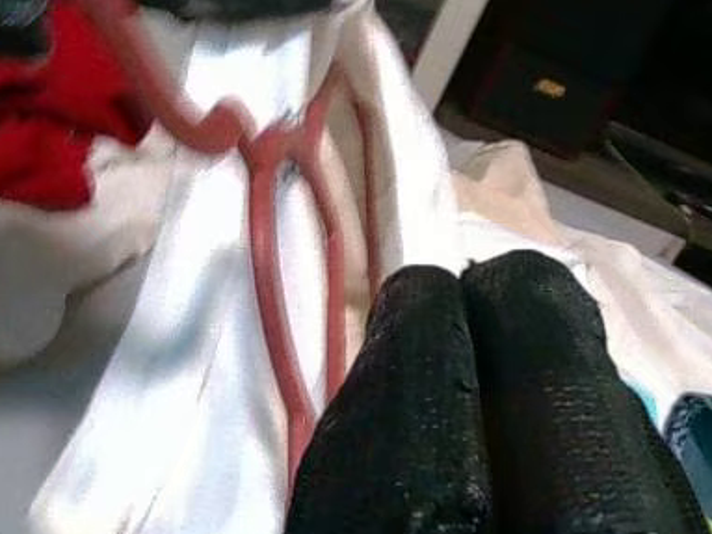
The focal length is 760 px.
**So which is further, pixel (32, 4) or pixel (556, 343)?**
Pixel (32, 4).

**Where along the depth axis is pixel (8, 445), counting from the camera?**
266 mm.

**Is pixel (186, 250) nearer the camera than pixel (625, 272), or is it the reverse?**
Pixel (186, 250).

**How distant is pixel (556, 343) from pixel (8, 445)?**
243 mm.

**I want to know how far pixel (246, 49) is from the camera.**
199 mm.

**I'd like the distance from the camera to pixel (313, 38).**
206 mm.

